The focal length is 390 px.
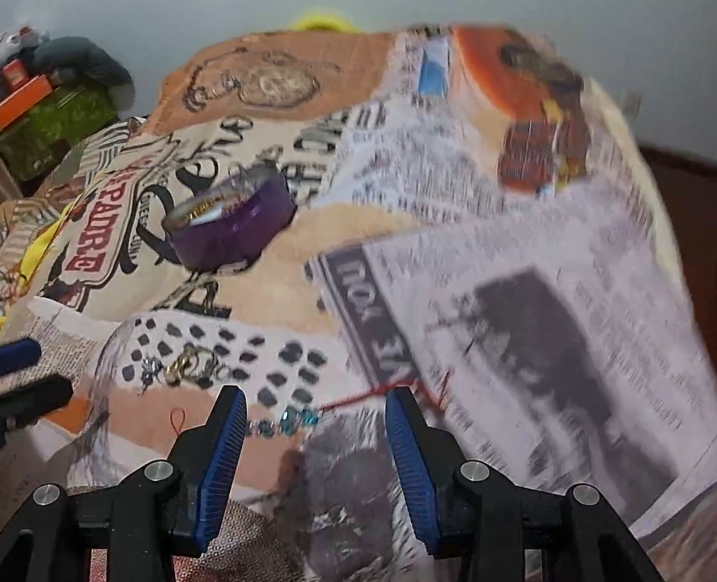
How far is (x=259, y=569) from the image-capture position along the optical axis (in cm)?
10.6

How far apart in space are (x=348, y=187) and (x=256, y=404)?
179mm

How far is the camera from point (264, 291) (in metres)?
0.219

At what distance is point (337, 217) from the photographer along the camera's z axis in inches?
10.11

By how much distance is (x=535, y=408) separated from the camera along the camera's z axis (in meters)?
0.171

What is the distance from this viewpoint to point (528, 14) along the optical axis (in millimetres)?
995

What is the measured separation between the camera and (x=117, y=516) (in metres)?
0.054

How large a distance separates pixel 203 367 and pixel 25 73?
1.623 metres

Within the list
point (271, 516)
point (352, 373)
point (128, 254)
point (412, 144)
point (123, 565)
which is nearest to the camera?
point (123, 565)

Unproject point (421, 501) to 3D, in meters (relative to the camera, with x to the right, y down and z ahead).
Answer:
(0.015, 0.046, 0.075)

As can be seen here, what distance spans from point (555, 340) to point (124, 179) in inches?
17.05

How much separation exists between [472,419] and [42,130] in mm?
1693

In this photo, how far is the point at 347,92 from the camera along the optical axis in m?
0.549

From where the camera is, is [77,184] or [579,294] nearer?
[579,294]

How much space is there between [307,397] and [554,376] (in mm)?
133

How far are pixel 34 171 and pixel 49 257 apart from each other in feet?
4.856

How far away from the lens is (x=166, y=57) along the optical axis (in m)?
1.251

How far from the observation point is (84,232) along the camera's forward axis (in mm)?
314

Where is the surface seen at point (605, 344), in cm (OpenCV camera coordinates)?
(15.6, 3.1, 20.4)

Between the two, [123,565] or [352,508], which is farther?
[352,508]

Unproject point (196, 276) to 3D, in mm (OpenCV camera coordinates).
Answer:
(-116, -11, 263)

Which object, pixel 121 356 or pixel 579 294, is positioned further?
pixel 579 294

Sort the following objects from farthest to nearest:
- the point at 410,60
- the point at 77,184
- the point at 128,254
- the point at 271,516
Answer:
the point at 77,184 → the point at 410,60 → the point at 128,254 → the point at 271,516
